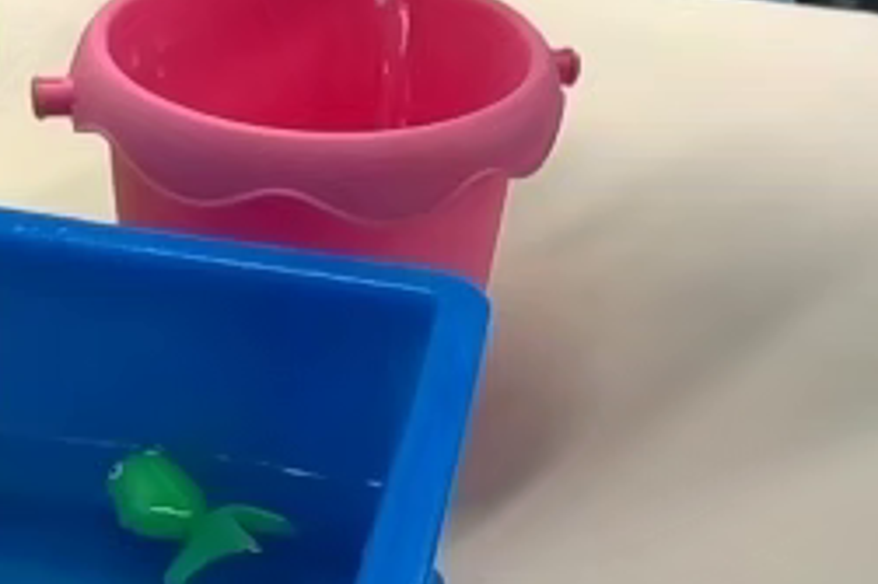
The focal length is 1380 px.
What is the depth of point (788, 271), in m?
0.433
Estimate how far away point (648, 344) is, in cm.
39.3
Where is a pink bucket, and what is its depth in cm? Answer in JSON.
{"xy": [229, 75], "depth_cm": 37.1}
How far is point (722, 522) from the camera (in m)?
0.333
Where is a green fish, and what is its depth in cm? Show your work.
Position in the image: (152, 494)
Edges: (171, 458), (223, 557)
Size in the image = √((223 − 171)² + (557 − 458)²) = 112 px
True size ≈ 2.4 cm
Distance = focal length × true size / size in the image = 1380 × 2.4 / 112 = 29.6 cm
